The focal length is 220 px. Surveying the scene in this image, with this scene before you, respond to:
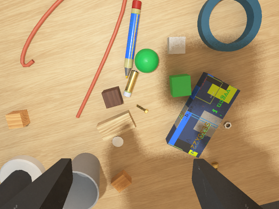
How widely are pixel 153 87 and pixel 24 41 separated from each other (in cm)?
25.2

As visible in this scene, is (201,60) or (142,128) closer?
(201,60)

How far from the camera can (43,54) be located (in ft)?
1.31

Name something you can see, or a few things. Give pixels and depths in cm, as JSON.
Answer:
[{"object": "cube", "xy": [112, 97], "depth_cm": 39.2}, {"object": "marker", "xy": [132, 36], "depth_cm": 38.0}, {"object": "bolt", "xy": [142, 108], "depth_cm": 42.3}, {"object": "block", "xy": [180, 85], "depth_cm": 38.9}, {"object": "ball", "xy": [146, 60], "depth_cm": 36.4}, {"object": "battery", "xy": [130, 83], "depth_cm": 40.2}]

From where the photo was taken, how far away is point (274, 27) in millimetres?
396

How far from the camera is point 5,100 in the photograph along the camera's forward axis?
42.0 cm

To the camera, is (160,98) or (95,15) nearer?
(95,15)

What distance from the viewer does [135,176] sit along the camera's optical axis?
46.7 cm

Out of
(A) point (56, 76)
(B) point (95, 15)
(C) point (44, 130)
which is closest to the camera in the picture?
(B) point (95, 15)

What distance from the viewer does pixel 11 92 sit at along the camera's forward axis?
0.42 m

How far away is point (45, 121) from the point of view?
43.2 centimetres

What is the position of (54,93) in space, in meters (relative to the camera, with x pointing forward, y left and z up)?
(0.419, 0.165, 0.022)

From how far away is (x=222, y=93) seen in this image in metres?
0.40

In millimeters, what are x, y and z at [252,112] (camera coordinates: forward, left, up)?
(435, -226, -15)

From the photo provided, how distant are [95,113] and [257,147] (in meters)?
0.34

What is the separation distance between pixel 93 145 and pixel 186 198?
239mm

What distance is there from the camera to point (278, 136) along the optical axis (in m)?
0.45

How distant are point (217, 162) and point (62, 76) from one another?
357mm
